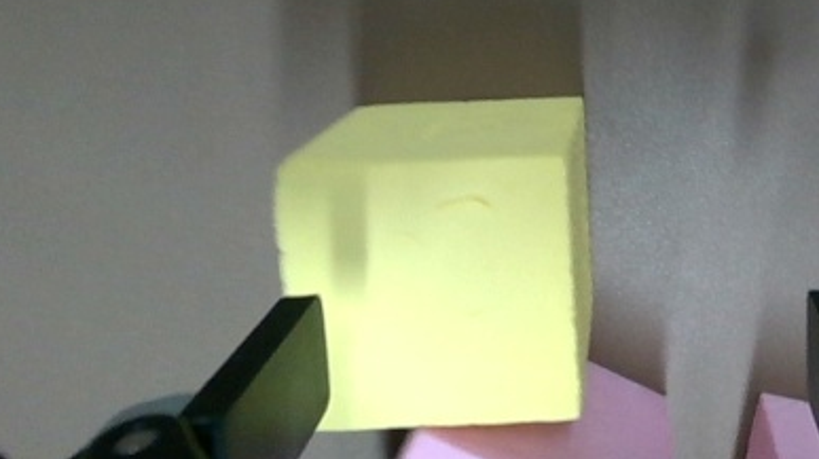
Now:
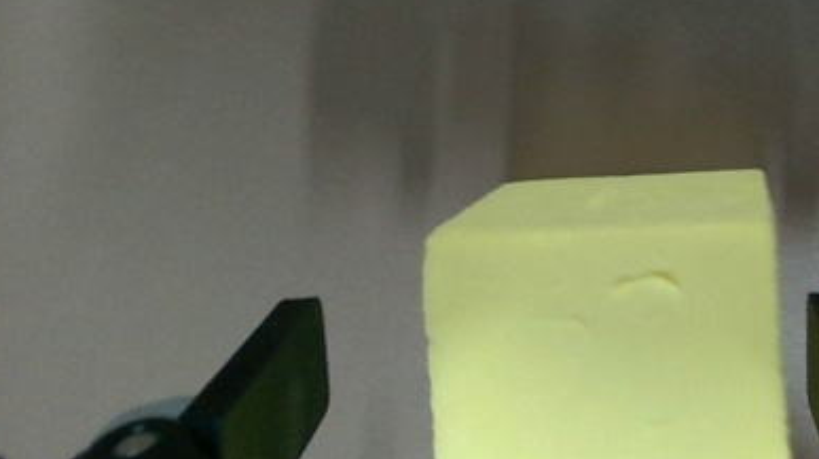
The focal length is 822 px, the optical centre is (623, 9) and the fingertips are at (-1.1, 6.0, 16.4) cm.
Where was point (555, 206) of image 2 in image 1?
[395, 135]
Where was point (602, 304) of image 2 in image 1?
[427, 222]
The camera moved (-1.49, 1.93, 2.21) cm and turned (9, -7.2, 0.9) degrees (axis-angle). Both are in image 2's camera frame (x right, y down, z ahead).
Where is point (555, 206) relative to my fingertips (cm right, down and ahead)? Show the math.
Same point in image 1: (395, 135)
Lens distortion: small
With the camera's turn undone = (395, 135) rotated by (-9, 7.2, -0.9) degrees = (500, 269)
Disparity in y = 269 - 206 = 63 px
Pixels from centre = 269 - 9 = 260 px
Depth = (focal length × move down - pixels from centre × move ahead) / disparity = (822 × 1.93 - 260 × 2.21) / 63 = (1586.46 - 574.6) / 63 = 1011.86 / 63 = 16.1 cm
Right of the camera = (x - centre x) × depth / focal length = (555 - 623) × 16.1 / 822 = -1.3 cm
Down from the camera = (y - centre y) × depth / focal length = (206 - 9) × 16.1 / 822 = 3.9 cm
From the fingertips = (right, down, depth) - fingertips = (-1.3, 3.9, 16.1) - (-1.1, 6.0, 16.4) = (-0.2, -2.1, -0.3) cm
Between the fingers? no
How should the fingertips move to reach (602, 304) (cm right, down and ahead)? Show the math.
Same point in image 1: (427, 222)
Lens distortion: small
With the camera's turn undone = (427, 222) rotated by (-9, 7.2, -0.9) degrees = (530, 363)
Disparity in x = 530 - 602 = -72 px
Pixels from centre = 530 - 623 = -93 px
Depth = (focal length × move right - pixels from centre × move ahead) / disparity = (822 × (-1.49) - (-93) × 2.21) / (-72) = (-1224.78 - (-205.53)) / (-72) = -1019.25 / (-72) = 14.2 cm
Right of the camera = (x - centre x) × depth / focal length = (602 - 623) × 14.2 / 822 = -0.4 cm
Down from the camera = (y - centre y) × depth / focal length = (304 - 9) × 14.2 / 822 = 5.1 cm
From the fingertips = (right, down, depth) - fingertips = (-0.4, 5.1, 14.2) - (-1.1, 6.0, 16.4) = (0.7, -0.9, -2.2) cm
Between the fingers? maybe
